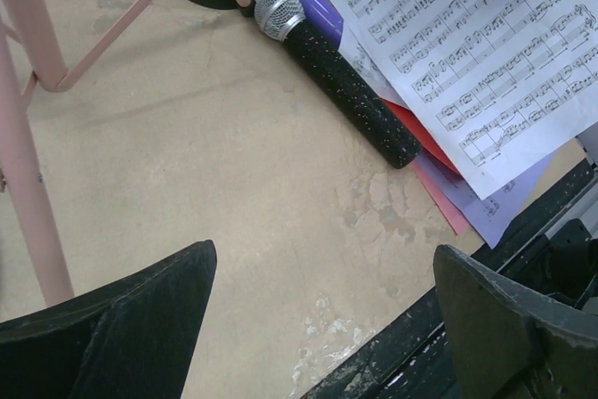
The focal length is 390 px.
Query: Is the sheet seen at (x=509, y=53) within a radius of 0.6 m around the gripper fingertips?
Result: yep
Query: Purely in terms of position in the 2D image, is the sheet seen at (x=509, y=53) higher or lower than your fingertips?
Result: higher
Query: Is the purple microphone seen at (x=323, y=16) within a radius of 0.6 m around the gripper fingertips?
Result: yep
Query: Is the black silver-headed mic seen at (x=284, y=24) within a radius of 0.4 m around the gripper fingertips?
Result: yep
